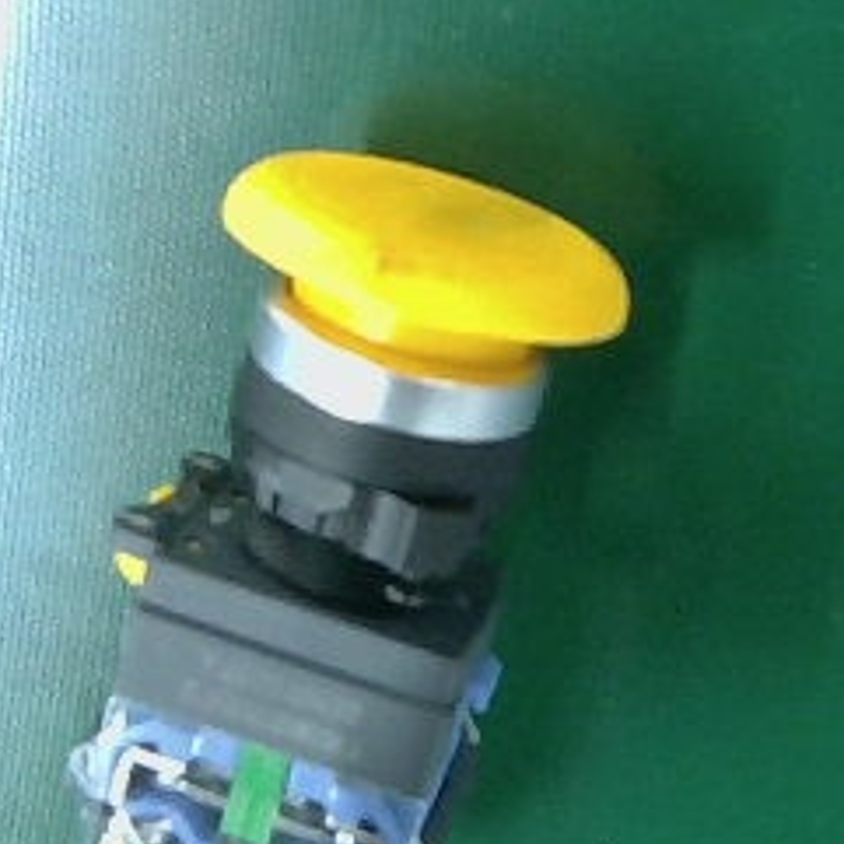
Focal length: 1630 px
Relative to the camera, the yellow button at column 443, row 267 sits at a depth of 15 cm.
